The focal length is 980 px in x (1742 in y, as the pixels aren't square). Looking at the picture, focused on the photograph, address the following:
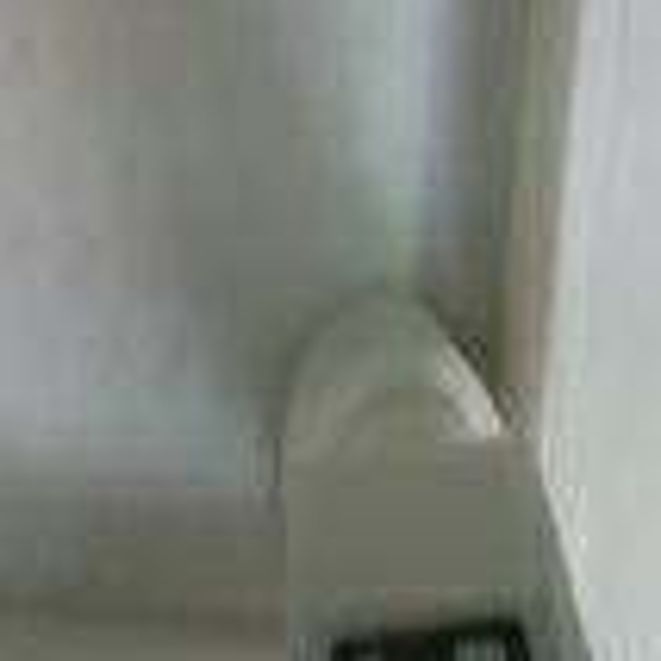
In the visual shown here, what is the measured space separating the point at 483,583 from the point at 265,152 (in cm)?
6.8

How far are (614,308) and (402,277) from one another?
37 millimetres

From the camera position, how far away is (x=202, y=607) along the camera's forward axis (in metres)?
0.164

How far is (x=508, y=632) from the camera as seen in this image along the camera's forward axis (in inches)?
3.92

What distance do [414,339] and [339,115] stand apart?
2.9 cm

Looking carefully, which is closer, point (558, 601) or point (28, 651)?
point (558, 601)

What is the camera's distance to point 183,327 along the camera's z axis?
15.9 centimetres

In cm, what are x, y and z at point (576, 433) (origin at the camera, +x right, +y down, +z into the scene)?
(3.6, 0.9, 14.3)

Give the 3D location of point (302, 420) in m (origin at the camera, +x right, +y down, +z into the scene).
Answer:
(-0.004, 0.008, 0.150)

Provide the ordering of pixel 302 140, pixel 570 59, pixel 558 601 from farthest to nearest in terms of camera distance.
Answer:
pixel 302 140 > pixel 570 59 > pixel 558 601

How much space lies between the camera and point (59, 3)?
152 mm

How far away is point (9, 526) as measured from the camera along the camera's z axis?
0.159 metres

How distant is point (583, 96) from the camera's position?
138 millimetres

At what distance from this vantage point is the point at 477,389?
13.9 centimetres

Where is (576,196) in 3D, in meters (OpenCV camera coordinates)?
(0.035, -0.011, 0.139)

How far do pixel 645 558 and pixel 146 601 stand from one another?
7.9 cm

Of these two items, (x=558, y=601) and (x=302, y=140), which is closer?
(x=558, y=601)

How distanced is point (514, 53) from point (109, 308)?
0.070 m

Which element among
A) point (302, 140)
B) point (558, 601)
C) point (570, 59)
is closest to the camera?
point (558, 601)

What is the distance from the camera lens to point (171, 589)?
6.42 inches

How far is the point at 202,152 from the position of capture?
15.7 cm

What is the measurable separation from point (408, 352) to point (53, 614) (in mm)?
64
